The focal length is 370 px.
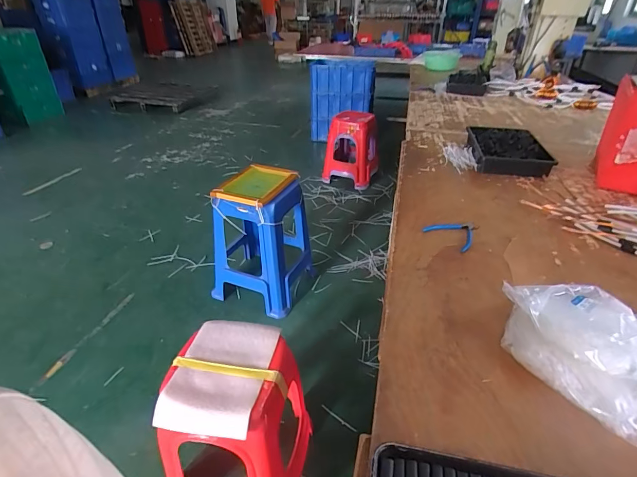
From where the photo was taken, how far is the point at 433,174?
138.5cm

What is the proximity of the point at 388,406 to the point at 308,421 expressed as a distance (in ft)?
2.444

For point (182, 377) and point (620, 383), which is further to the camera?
point (182, 377)

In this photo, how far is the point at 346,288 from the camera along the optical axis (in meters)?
2.043

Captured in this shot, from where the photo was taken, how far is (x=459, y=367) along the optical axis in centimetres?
62.1

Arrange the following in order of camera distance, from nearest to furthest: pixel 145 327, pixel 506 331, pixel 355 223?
pixel 506 331
pixel 145 327
pixel 355 223

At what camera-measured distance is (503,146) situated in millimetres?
1528

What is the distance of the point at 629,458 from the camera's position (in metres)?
0.492

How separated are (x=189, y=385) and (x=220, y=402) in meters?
0.099

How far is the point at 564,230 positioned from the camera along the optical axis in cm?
101.8

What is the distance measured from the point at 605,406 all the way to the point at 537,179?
96.1cm

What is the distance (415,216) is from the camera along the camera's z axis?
1084 mm

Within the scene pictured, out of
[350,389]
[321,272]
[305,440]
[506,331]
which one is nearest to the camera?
[506,331]

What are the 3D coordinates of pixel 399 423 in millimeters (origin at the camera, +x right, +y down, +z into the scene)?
(115, 265, 531)

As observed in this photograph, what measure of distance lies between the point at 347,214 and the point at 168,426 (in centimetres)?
213.3

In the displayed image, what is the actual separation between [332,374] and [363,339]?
0.230 meters

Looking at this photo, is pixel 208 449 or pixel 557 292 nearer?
pixel 557 292

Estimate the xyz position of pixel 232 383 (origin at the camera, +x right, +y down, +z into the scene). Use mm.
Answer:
(-215, 365, 940)

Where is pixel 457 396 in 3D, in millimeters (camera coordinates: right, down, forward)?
(215, 244, 574)

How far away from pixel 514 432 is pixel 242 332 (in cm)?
74.4

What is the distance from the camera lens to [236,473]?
1.172 m

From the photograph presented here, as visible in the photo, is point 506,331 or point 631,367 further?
point 506,331

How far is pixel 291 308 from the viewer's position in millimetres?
1881
